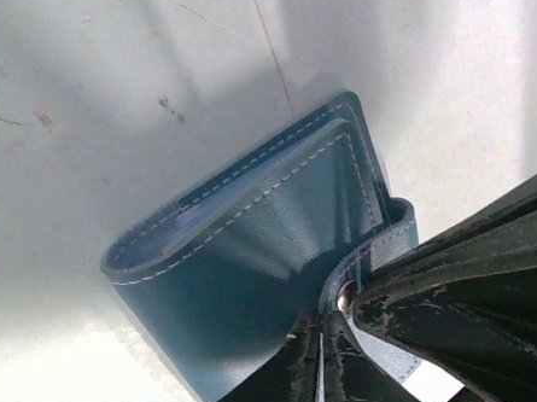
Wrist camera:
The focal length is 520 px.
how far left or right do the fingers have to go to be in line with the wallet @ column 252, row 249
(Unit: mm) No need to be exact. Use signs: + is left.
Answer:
16
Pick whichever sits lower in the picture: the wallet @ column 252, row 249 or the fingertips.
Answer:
the fingertips
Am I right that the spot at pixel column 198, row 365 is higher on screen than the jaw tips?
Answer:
no
